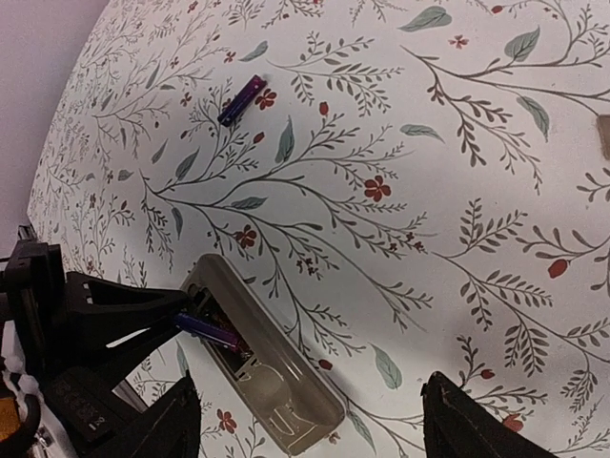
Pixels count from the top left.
Report the depth value at the spot at pixel (144, 273). I need it in mm. Number only.
255
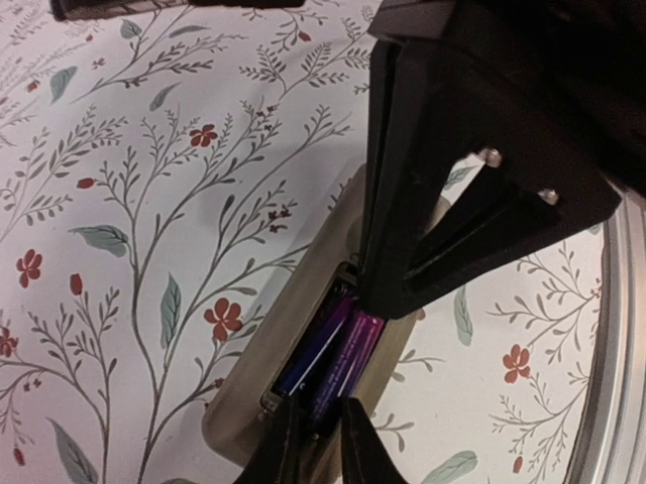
Report the depth value at the spot at pixel (302, 171). I need it in mm. Number only.
156
